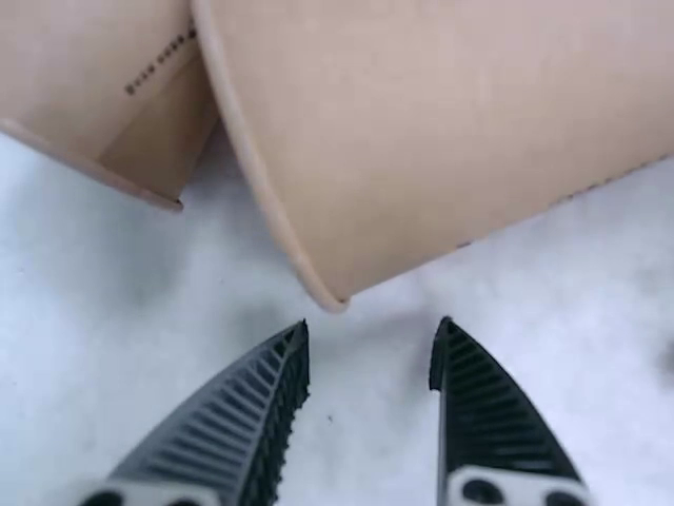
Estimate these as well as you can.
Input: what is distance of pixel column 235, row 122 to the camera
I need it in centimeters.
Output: 6.6 centimeters.
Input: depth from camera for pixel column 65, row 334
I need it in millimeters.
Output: 160 millimeters.
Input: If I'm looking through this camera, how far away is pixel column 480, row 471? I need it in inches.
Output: 2.8 inches.
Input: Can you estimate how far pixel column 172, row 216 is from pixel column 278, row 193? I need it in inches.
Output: 3.6 inches.
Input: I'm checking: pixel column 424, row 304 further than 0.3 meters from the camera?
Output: Nope.
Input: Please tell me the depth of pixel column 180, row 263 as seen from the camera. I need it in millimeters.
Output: 150 millimeters.
